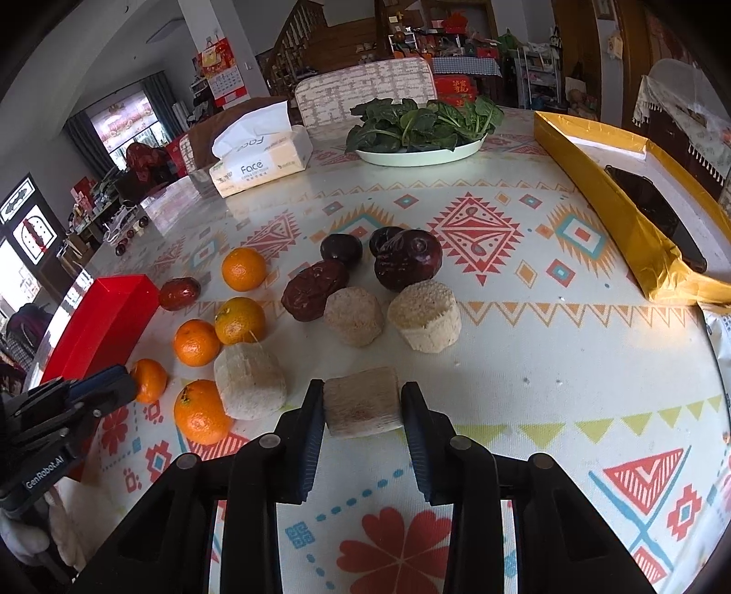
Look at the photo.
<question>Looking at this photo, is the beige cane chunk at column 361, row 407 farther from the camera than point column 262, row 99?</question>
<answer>no</answer>
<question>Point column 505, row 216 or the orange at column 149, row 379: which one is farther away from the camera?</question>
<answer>point column 505, row 216</answer>
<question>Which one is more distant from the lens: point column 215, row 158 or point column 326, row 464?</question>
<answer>point column 215, row 158</answer>
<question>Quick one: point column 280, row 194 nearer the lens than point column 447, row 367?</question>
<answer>no</answer>
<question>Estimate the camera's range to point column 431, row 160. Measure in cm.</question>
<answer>26.0 cm</answer>
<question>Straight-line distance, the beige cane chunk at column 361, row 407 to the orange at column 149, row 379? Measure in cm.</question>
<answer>15.8 cm</answer>
